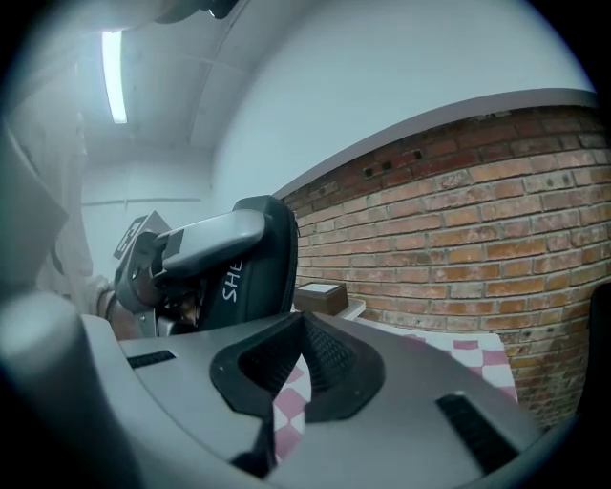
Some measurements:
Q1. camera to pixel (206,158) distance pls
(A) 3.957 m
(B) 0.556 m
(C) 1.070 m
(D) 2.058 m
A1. (D) 2.058 m

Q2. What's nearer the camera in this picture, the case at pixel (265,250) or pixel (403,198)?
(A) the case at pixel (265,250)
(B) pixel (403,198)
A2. (A) the case at pixel (265,250)

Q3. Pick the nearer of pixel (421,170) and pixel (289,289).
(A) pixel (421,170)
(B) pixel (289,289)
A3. (B) pixel (289,289)

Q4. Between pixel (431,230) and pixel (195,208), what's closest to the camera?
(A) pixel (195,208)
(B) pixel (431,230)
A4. (B) pixel (431,230)

